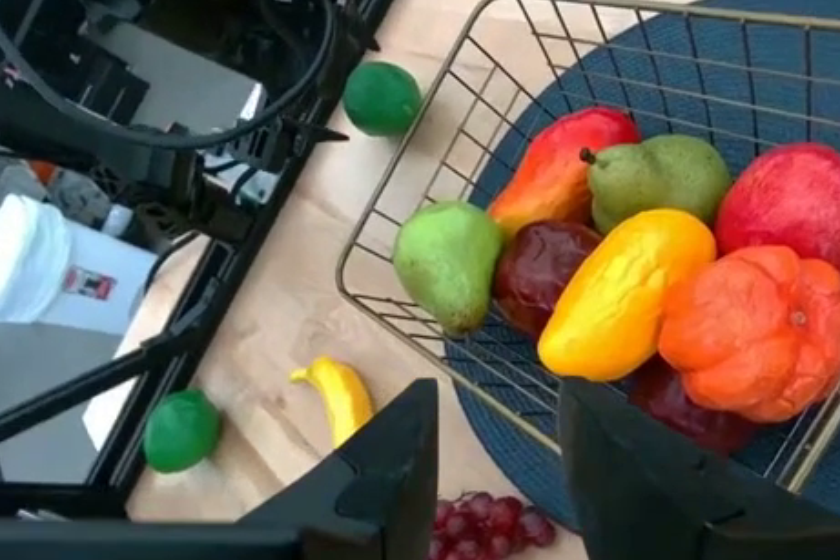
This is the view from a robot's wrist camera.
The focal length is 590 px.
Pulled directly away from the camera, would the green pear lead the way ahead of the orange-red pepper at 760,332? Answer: Yes.
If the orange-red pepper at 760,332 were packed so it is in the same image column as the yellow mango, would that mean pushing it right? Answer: No.
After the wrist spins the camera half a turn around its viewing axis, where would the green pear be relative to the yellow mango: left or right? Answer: Right.
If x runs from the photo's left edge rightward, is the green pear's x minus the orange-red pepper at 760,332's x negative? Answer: Yes.
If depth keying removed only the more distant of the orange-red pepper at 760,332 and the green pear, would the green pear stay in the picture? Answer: No.
